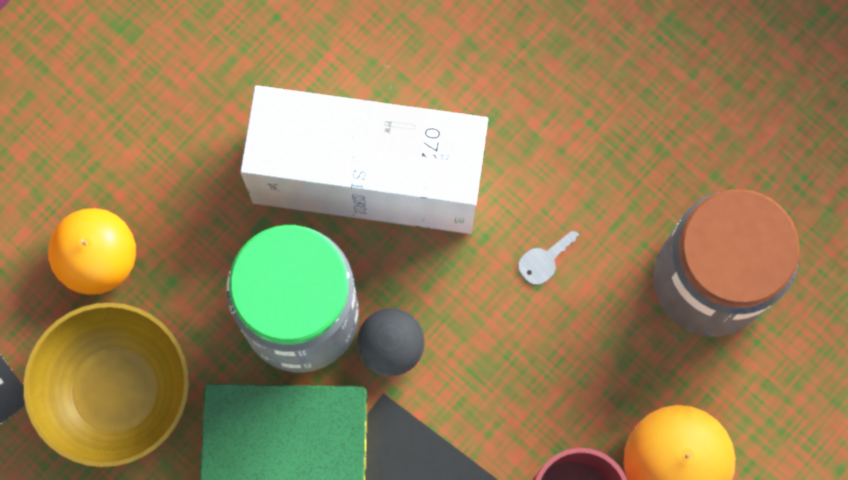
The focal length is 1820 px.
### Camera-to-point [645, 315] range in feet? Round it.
approx. 4 feet

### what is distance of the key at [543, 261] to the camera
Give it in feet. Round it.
approx. 4 feet

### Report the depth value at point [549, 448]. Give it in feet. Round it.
approx. 4 feet

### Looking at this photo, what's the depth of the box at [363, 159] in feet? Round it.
approx. 4 feet

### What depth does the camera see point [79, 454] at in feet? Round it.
approx. 4 feet

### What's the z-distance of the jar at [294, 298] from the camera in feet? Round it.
approx. 4 feet

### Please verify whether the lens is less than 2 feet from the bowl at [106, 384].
no

